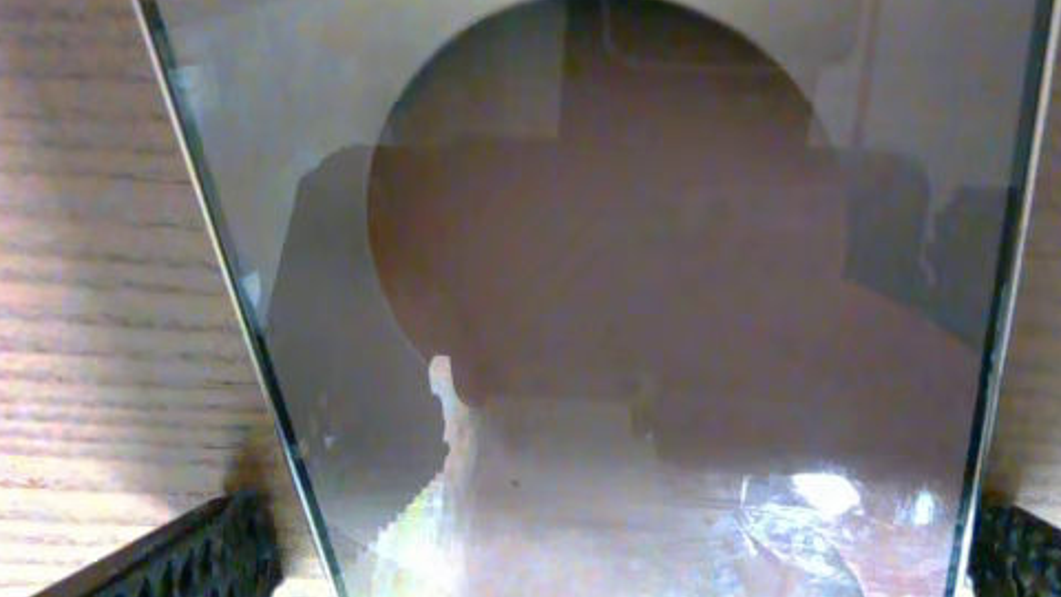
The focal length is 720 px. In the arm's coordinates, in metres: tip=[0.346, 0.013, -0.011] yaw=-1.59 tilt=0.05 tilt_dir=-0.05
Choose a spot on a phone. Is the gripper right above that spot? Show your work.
Phone: at (611, 133)
Going straight down, the gripper lands at: (626, 542)
Error right in the image ≈ -0.002 m
Error up in the image ≈ 0.055 m
Image right, in the arm's axes = (cos(yaw), sin(yaw)) = (cos(-1.59), sin(-1.59)) = (-0.019, -1.000)
Image up, in the arm's axes = (-sin(yaw), cos(yaw)) = (1.000, -0.019)
Move = error right × image right + error up × image up = -0.002 × (-0.019, -1.000) + 0.055 × (1.000, -0.019) = (0.055, 0.001) m
Target = tip + move = (0.346, 0.013) + (0.055, 0.001) = (0.401, 0.014) m
Length of the move = √(0.055² + 0.001²) = 0.055 m
Lined up (within 0.02 m)? 0.055 ≥ 0.02, so no
